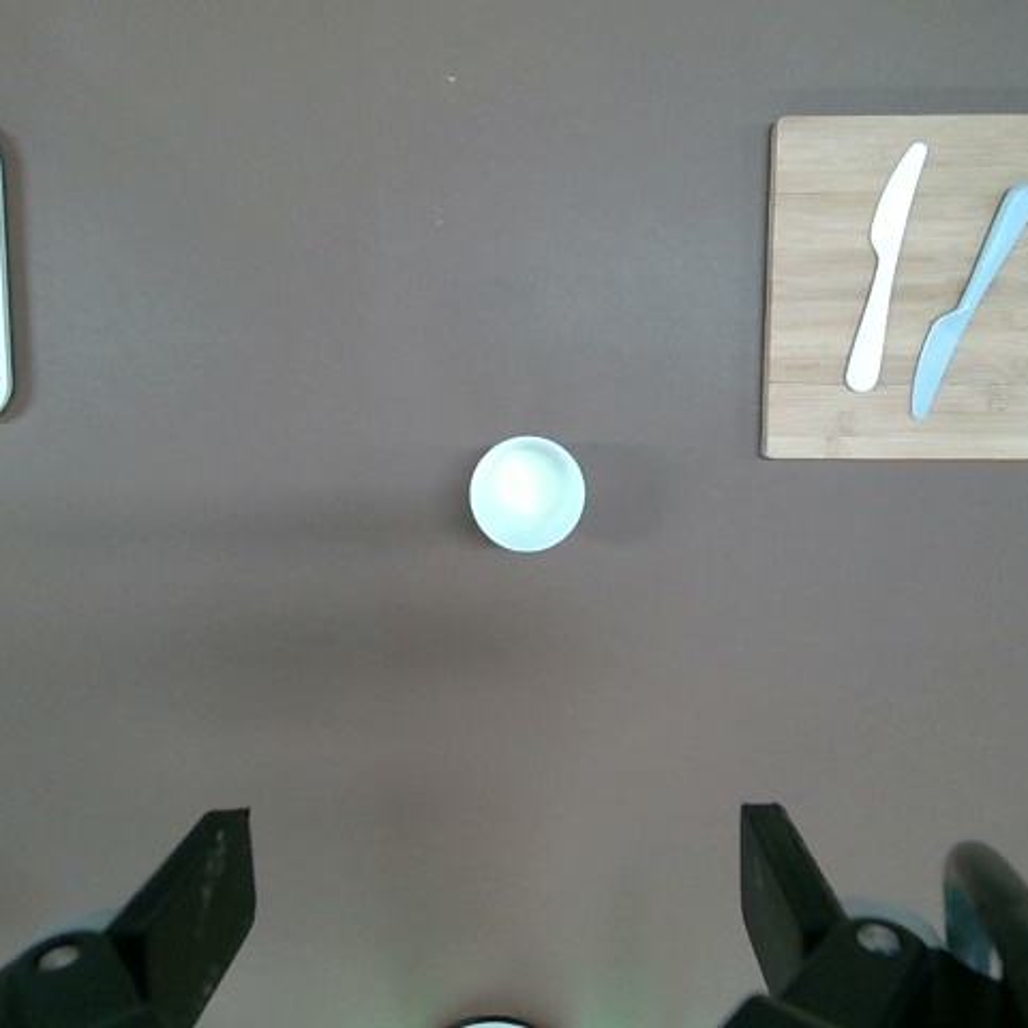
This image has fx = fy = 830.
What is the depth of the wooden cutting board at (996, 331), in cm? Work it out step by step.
True size ≈ 23.9 cm
Opposite edges: (996, 116), (996, 457)
Apparent size = 457 - 116 = 341 px
Depth = focal length · true size / apparent size = 830 · 23.9 / 341 = 58.2 cm
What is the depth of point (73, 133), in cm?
59.6
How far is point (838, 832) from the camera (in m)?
0.671
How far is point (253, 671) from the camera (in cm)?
65.8
